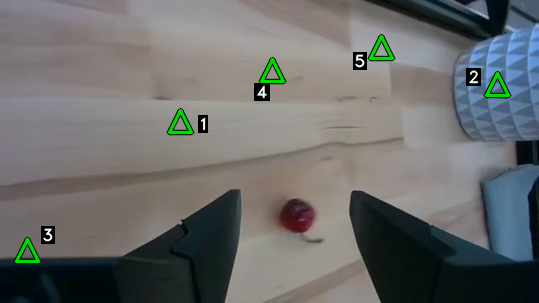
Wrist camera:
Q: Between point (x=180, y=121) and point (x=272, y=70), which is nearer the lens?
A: point (x=180, y=121)
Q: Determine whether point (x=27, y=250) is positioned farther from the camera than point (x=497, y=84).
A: nope
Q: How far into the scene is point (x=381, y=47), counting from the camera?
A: about 26.0 cm
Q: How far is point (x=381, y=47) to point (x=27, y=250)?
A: about 29.3 cm
